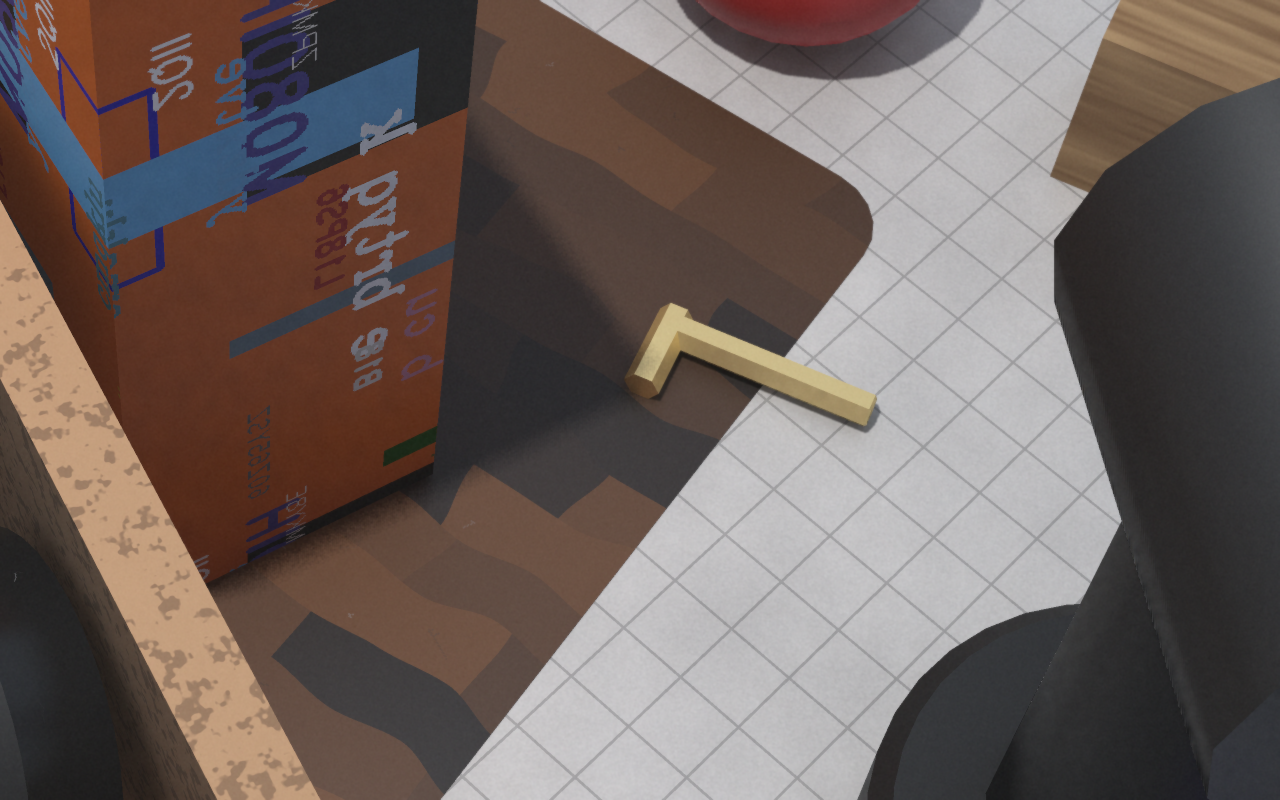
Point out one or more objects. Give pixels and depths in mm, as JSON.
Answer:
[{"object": "hex key", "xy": [739, 361], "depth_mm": 588}]

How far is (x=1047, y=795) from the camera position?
1.546 feet

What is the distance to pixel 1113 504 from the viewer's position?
58.7 cm

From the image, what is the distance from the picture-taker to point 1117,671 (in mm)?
433

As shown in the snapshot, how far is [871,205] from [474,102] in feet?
0.289

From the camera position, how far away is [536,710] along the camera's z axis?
548 mm

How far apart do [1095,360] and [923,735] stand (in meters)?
0.132

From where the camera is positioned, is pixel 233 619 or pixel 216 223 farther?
pixel 233 619

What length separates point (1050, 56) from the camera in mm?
648

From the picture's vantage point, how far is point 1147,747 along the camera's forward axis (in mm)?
434

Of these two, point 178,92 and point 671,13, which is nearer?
point 178,92

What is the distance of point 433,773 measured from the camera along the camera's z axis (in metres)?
0.539

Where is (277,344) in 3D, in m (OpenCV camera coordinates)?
(-0.062, -0.010, 0.498)

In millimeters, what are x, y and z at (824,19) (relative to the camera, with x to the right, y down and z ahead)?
(39, -80, 609)

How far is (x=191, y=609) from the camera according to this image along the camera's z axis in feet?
1.369

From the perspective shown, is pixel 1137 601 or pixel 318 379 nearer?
pixel 1137 601

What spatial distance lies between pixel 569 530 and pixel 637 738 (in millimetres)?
46

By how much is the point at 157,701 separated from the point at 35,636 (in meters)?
0.026
